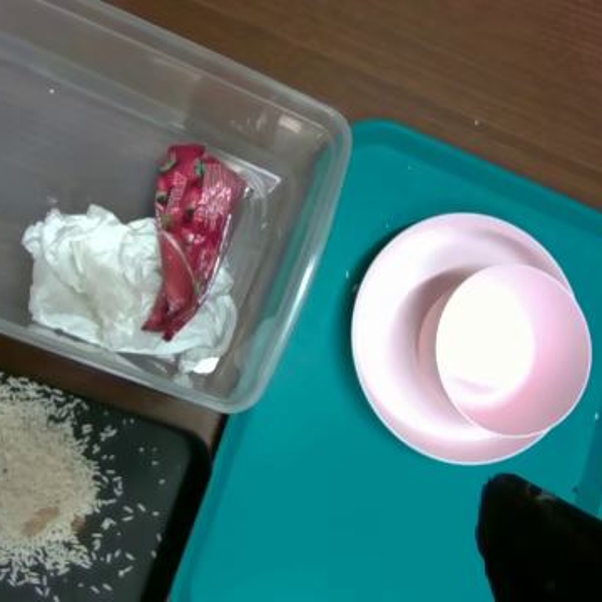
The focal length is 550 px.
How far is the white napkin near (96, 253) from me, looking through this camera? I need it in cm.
34.2 cm

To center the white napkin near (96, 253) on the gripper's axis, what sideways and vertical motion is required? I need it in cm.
7.9 cm left, then 5.0 cm down

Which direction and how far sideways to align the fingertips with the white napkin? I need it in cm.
7.9 cm left

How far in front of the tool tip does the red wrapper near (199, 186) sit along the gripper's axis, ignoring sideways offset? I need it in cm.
28.5 cm

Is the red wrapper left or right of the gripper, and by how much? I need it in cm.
1.5 cm left

